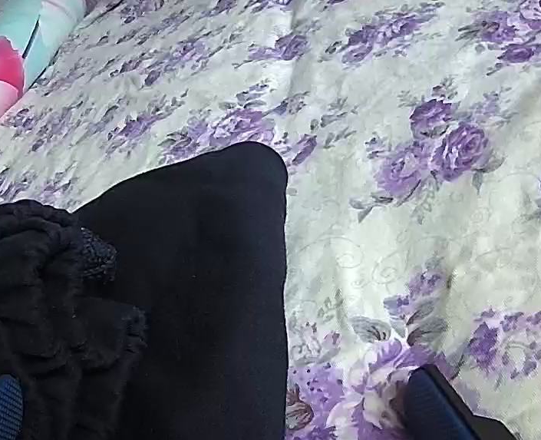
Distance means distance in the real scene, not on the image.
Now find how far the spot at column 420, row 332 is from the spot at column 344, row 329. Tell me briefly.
Close to 2.2 cm.

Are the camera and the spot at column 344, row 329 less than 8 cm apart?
No.

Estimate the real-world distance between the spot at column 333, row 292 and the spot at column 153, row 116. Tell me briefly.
Around 19.8 cm.

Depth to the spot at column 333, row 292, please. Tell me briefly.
Looks like 13.7 cm.

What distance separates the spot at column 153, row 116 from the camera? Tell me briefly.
The spot at column 153, row 116 sits about 28.9 cm away.

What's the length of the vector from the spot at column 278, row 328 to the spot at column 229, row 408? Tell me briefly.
It comes to 2.6 cm.

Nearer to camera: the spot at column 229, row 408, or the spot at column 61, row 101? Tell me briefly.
I'd say the spot at column 229, row 408.

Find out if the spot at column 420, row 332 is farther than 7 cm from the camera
Yes.

